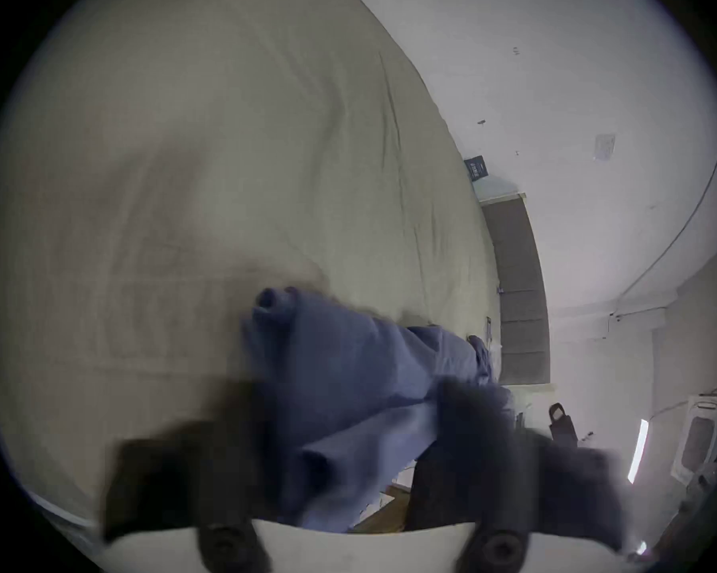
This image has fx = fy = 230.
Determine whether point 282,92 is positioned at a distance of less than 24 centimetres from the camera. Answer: yes
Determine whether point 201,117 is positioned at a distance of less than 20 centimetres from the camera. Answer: yes
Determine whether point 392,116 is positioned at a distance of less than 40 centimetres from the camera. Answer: yes
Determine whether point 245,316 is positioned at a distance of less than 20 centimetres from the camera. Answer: yes
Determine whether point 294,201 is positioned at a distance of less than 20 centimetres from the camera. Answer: yes
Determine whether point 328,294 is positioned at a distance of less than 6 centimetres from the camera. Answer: no
